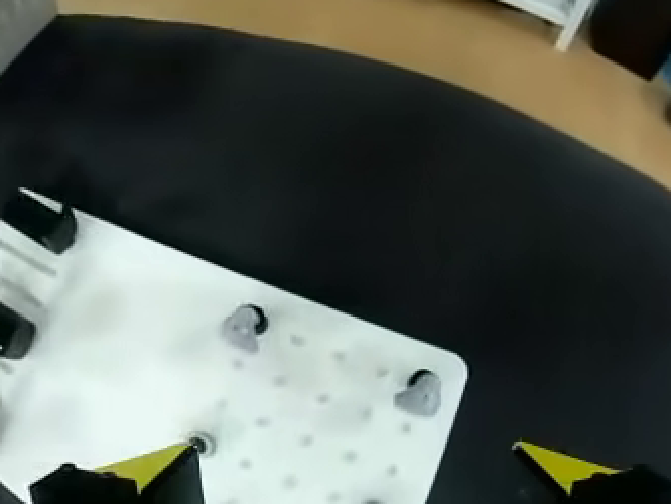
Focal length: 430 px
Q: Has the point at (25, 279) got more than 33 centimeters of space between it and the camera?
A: no
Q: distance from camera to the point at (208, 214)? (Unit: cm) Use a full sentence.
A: The point at (208, 214) lies at roughly 23 centimeters from the camera.
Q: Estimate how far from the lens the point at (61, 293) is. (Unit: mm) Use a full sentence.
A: From where the picture was taken, the point at (61, 293) is about 199 millimeters away.
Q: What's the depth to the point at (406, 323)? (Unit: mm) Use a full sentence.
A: The estimated depth of the point at (406, 323) from the camera is 202 millimeters.
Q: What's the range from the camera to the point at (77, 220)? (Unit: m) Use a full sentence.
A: Looking through the camera, the point at (77, 220) is about 0.22 meters away.
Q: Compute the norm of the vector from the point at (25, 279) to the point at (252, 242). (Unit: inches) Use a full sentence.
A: A straight line from the point at (25, 279) to the point at (252, 242) would be 6 inches long.
